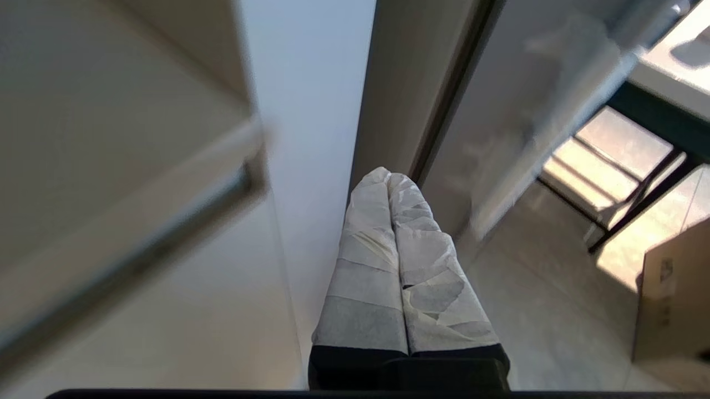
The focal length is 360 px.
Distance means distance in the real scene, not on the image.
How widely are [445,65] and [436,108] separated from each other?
0.161 feet

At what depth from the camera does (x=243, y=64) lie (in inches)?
5.39

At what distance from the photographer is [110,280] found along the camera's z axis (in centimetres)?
14.5

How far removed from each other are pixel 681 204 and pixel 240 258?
1971mm

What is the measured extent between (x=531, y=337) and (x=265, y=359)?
112.7cm

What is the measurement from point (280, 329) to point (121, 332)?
20.7 centimetres

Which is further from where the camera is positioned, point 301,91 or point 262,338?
point 262,338

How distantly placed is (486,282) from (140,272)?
129.9 centimetres

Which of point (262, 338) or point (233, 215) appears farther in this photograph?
point (262, 338)

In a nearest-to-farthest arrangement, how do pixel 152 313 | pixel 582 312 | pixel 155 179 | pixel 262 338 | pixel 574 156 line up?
pixel 155 179
pixel 152 313
pixel 262 338
pixel 582 312
pixel 574 156

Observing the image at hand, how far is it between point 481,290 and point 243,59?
1289mm

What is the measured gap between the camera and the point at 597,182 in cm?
158.4

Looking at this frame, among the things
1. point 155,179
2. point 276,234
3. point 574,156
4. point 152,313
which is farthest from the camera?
point 574,156

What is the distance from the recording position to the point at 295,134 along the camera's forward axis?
0.191 meters

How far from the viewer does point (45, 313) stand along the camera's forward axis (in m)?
0.130

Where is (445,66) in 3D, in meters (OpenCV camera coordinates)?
(0.083, -0.126, 0.334)

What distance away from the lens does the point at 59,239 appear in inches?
4.14

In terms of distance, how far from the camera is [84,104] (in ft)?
0.439

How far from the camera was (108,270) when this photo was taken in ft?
0.464

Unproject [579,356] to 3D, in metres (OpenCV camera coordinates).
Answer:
(0.746, 0.512, 1.188)

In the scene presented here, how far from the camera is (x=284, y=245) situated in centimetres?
25.2

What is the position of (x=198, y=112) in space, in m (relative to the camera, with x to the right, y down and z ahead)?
(-0.060, -0.034, 0.138)

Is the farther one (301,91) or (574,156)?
(574,156)
